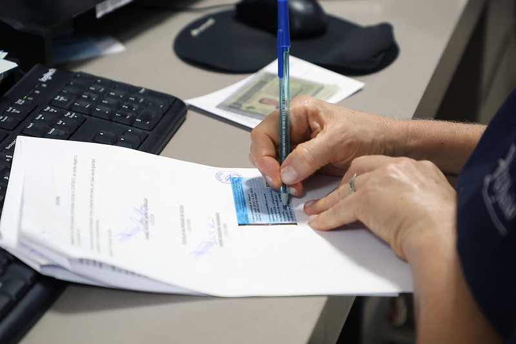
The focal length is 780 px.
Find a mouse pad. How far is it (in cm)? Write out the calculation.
Pixel: (260, 46)
Edge pixels: (175, 42), (398, 48)
Size in pixels = sqrt((398 - 175)^2 + (48 - 42)^2) = 223 px
Real size ≈ 22.8 cm
Depth = focal length * real size / size in pixels = 780 * 22.8 / 223 = 79.7 cm
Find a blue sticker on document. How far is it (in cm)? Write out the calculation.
Pixel: (259, 203)
Edge pixels: (231, 186), (295, 224)
Size in pixels = sqrt((295 - 231)^2 + (224 - 186)^2) = 74 px
Real size ≈ 5.6 cm
Depth = focal length * real size / size in pixels = 780 * 5.6 / 74 = 59.0 cm
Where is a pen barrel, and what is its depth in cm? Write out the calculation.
Pixel: (284, 113)
Edge pixels: (283, 193), (286, 47)
Size in pixels = sqrt((286 - 283)^2 + (193 - 47)^2) = 146 px
Real size ≈ 11.0 cm
Depth = focal length * real size / size in pixels = 780 * 11.0 / 146 = 58.8 cm
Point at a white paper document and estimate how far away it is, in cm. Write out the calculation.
Pixel: (296, 73)
Edge pixels: (186, 102), (363, 83)
Size in pixels = sqrt((363 - 186)^2 + (102 - 83)^2) = 178 px
Real size ≈ 16.6 cm
Depth = focal length * real size / size in pixels = 780 * 16.6 / 178 = 72.7 cm
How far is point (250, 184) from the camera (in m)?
0.604
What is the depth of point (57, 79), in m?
0.666
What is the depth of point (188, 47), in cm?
79.0
